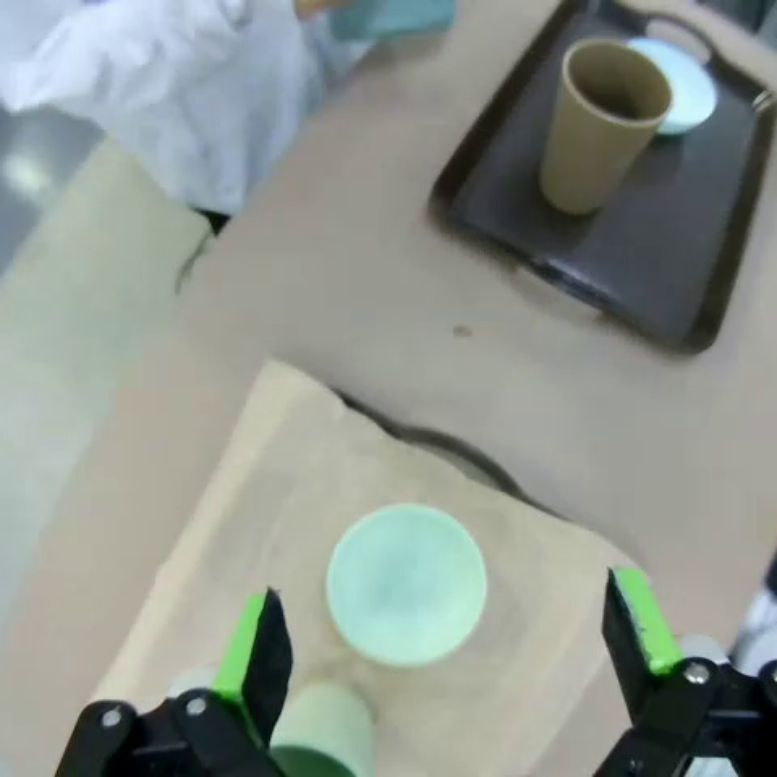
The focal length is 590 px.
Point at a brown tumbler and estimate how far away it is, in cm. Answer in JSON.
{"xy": [615, 96], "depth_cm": 42.7}
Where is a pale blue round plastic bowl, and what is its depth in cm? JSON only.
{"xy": [407, 578], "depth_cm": 40.8}
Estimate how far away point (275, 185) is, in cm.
52.6
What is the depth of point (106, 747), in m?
0.075
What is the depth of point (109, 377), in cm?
145.2
